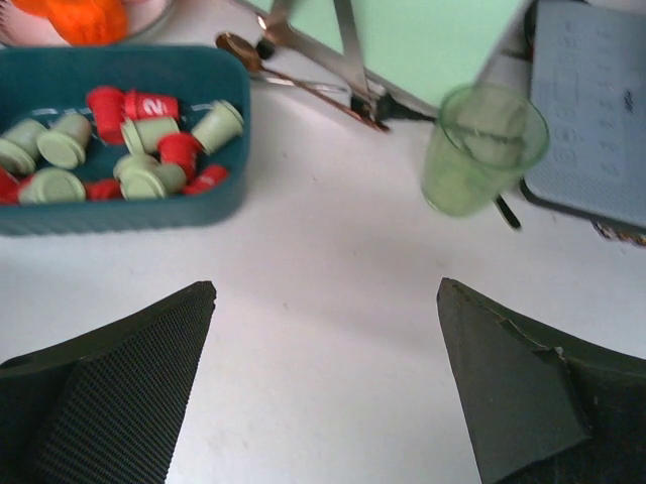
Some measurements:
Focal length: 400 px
the dark teal storage basket at pixel column 131, row 214 distance from lens (millimeters): 294
farther target (the green cup at pixel column 482, row 146, the spot at column 164, row 332): green cup at pixel column 482, row 146
the spot at column 528, row 299 camera range (millimeters): 329
more remote of the spot at column 359, row 344 and the spot at column 67, row 81: spot at column 67, row 81
Euclidean the spot at column 67, row 81–the spot at column 359, row 344 (millimeters): 350
estimated depth of the spot at column 60, row 428 (millimeters): 67
closest between the spot at column 372, row 57 and the spot at column 329, row 333: spot at column 329, row 333
3D dist the spot at column 372, row 57 to the green cup at pixel column 482, row 146 (millimeters): 127
